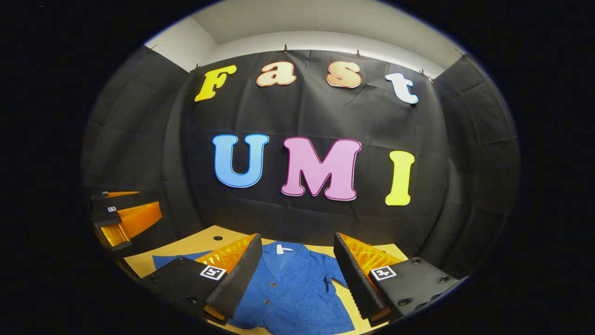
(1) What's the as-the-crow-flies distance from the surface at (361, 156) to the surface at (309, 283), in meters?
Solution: 0.634 meters
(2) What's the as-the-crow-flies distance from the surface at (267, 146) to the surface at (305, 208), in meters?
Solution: 0.382 meters
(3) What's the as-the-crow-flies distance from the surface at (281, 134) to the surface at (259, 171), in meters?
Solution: 0.228 meters
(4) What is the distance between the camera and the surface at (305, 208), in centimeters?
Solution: 68.6 centimeters
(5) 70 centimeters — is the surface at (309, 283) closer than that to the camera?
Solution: yep
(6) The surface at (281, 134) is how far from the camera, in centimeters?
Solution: 68.5 centimeters
